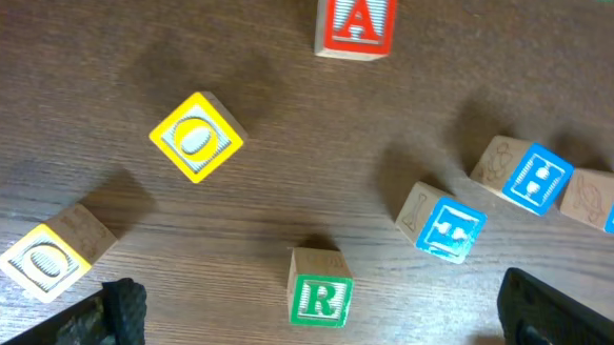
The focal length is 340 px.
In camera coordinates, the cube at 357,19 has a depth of one hundred forty-seven millimetres.
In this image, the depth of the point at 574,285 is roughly two hundred twenty-eight millimetres.
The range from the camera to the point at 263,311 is two hundred ten millimetres.
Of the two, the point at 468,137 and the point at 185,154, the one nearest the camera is the point at 185,154.
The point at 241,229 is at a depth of one hundred ninety-six millimetres.
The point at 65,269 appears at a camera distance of one hundred sixty millimetres.
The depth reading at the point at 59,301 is one hundred ninety-six millimetres.
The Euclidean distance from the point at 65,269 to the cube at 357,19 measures one hundred seventy-six millimetres.
